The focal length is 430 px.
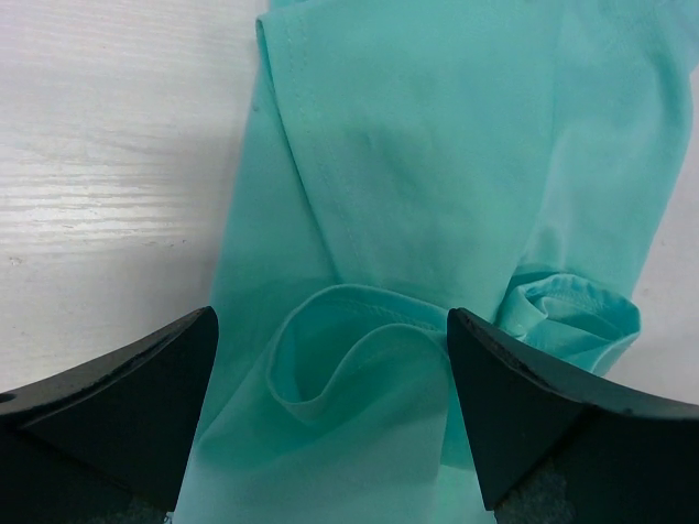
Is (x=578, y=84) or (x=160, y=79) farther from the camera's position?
(x=578, y=84)

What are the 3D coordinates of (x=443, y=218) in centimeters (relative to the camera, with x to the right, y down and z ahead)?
(4.1, -1.9, 19.3)

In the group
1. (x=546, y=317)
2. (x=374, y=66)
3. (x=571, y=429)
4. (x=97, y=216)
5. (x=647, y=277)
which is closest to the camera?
(x=571, y=429)

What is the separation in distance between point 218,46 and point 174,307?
10.5 cm

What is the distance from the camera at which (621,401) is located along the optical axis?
0.071 m

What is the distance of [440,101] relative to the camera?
197 mm

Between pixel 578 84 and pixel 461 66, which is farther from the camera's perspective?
pixel 578 84

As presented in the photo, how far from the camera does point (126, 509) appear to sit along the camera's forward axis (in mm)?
89

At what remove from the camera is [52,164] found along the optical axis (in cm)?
15.9

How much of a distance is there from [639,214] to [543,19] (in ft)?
0.396

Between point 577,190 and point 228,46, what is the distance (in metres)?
0.182

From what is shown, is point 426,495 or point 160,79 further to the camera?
point 426,495

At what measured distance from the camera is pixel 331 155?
0.181 m

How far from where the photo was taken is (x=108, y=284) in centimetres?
16.9

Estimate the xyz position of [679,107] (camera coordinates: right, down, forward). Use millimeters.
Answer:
(187, -87, 246)

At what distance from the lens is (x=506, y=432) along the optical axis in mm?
95

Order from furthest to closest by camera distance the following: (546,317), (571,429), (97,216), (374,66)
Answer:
(546,317)
(374,66)
(97,216)
(571,429)

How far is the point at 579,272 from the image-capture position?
23.4 cm

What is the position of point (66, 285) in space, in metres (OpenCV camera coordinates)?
(-0.107, 0.009, 0.164)

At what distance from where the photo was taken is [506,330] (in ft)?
0.690

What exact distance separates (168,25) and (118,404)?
0.144m

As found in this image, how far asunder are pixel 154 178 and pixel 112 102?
31 mm
